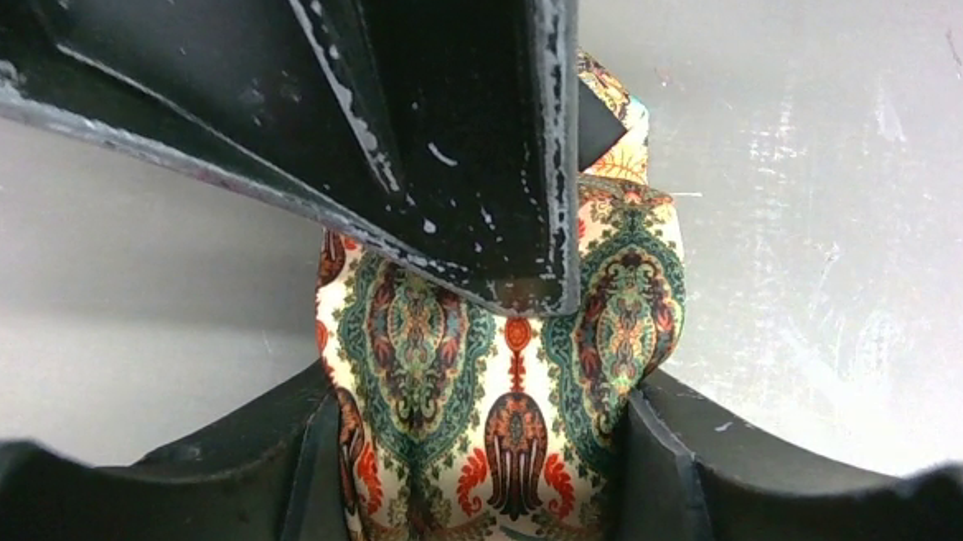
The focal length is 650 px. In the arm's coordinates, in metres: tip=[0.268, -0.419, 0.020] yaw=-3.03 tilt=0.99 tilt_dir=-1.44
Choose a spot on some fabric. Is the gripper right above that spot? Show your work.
Fabric: at (482, 414)
Where the gripper would land: (485, 334)
Offset right in the picture ≈ 0.002 m
Offset up in the picture ≈ -0.012 m
Picture right, in the arm's axes = (cos(yaw), sin(yaw)) = (cos(-3.03), sin(-3.03)) = (-0.994, -0.111)
Picture up, in the arm's axes = (-sin(yaw), cos(yaw)) = (0.111, -0.994)
Move = offset right · picture right + offset up · picture up = 0.002 · (-0.994, -0.111) + (-0.012) · (0.111, -0.994) = (-0.003, 0.012) m
Target = tip + move = (0.268, -0.419) + (-0.003, 0.012) = (0.265, -0.407) m
Length of the move = √((-0.003)² + 0.012²) = 0.012 m
Lined up (within 0.02 m)? 0.012 < 0.02, so yes
